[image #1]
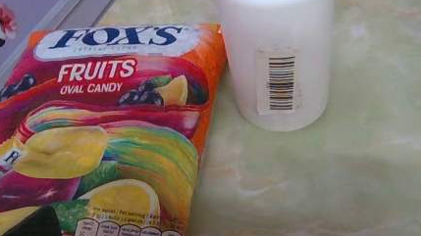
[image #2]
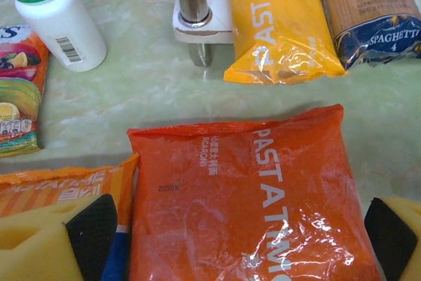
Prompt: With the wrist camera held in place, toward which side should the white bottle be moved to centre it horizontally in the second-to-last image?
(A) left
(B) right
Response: (A)

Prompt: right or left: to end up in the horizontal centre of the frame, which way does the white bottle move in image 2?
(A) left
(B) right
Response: (B)

